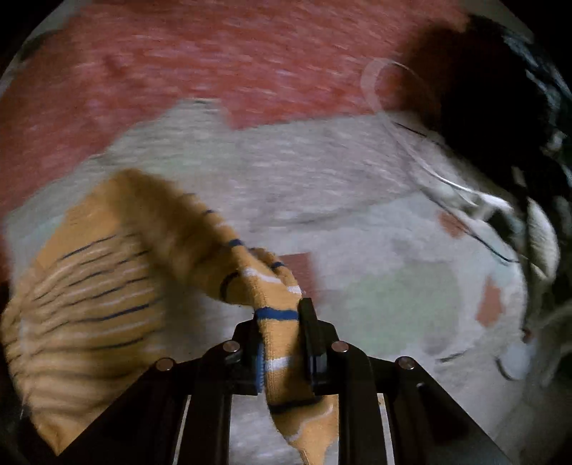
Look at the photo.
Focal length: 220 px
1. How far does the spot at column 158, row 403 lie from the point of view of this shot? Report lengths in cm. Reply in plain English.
The spot at column 158, row 403 lies at roughly 4.4 centimeters from the camera.
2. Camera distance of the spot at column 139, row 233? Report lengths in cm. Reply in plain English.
In camera coordinates, the spot at column 139, row 233 has a depth of 22.6 centimeters.
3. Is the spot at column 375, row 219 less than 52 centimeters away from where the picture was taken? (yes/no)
yes
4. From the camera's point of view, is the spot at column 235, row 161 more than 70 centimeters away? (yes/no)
no
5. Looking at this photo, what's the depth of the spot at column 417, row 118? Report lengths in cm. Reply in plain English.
The estimated depth of the spot at column 417, row 118 from the camera is 44.0 centimeters.
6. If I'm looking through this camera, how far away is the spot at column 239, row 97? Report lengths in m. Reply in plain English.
In camera coordinates, the spot at column 239, row 97 has a depth of 0.360 meters.
